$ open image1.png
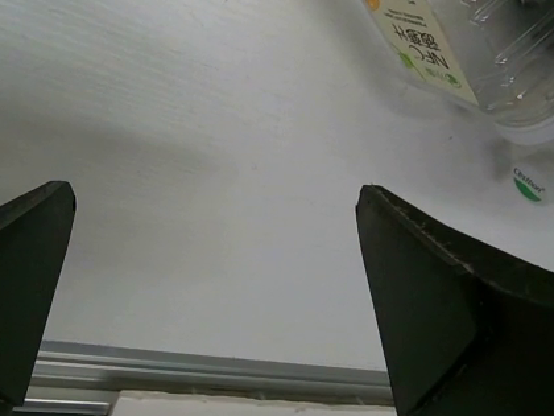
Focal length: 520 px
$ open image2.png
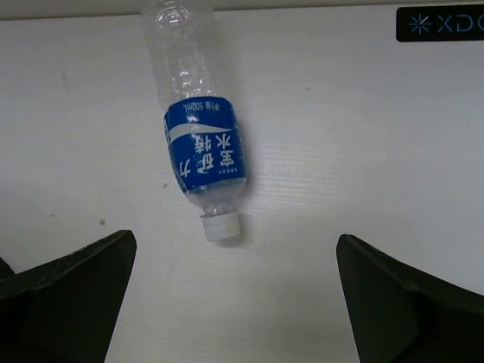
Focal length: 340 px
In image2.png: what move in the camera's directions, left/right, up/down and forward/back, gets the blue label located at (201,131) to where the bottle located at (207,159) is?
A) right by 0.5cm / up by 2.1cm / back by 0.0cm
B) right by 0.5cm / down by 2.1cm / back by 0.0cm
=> B
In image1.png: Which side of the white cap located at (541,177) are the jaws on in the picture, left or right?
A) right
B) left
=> B
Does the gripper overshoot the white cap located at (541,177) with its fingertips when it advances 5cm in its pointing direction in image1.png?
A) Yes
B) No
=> B
